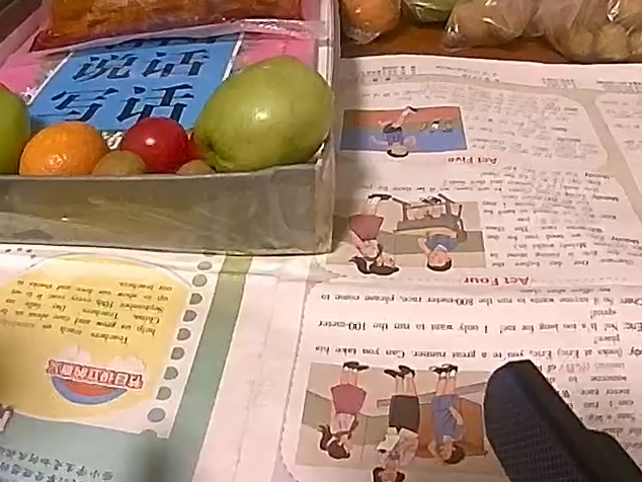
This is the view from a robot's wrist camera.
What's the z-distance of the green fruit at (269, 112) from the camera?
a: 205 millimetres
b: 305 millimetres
a: 205 millimetres

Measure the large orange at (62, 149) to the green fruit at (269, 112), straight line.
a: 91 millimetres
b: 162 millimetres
a: 91 millimetres

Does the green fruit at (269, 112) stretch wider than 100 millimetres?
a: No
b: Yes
a: No

